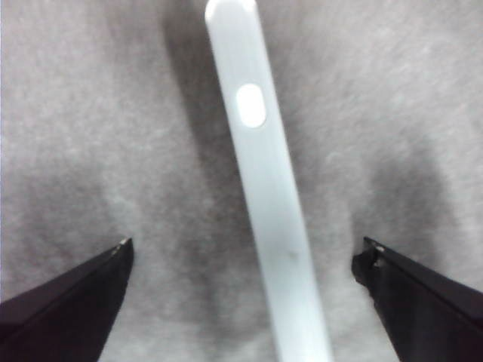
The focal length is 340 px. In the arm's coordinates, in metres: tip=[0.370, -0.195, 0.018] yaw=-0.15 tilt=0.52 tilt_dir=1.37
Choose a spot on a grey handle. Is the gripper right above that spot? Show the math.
Grey handle: at (263, 189)
Going straight down, the gripper lands at: (246, 250)
Gap right in the picture ≈ 0.006 m
Gap up in the picture ≈ 0.022 m
Picture right, in the arm's axes = (cos(yaw), sin(yaw)) = (cos(-0.15), sin(-0.15)) = (0.989, -0.149)
Picture up, in the arm's axes = (-sin(yaw), cos(yaw)) = (0.149, 0.989)
Move = gap right × picture right + gap up × picture up = 0.006 × (0.989, -0.149) + 0.022 × (0.149, 0.989) = (0.009, 0.021) m
Goal = tip + move = (0.370, -0.195) + (0.009, 0.021) = (0.379, -0.174) m
Length of the move = √(0.009² + 0.021²) = 0.023 m
Lined up (within 0.02 m)? 0.023 ≥ 0.02, so no
